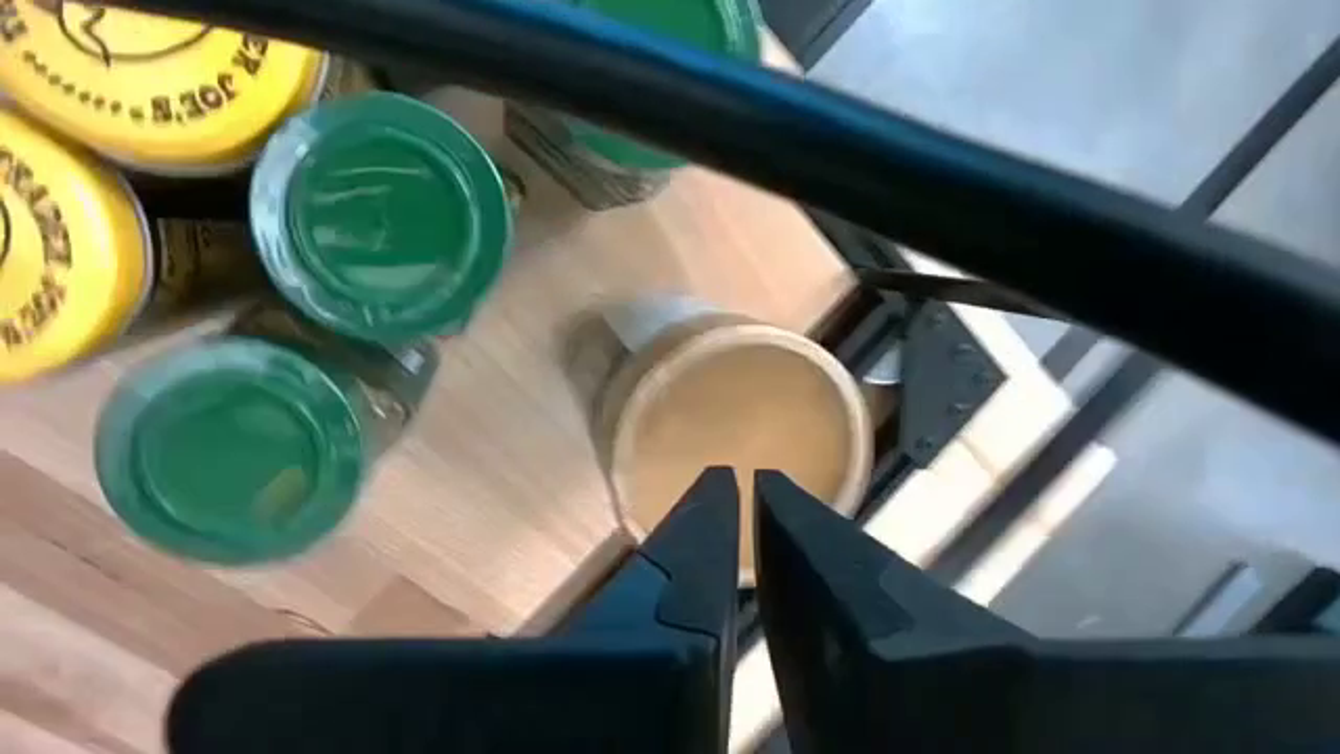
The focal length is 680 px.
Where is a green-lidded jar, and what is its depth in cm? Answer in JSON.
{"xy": [380, 191], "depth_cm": 12.1}
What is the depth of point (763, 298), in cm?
26.2
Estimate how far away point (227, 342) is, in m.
0.123
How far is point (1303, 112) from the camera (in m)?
1.419
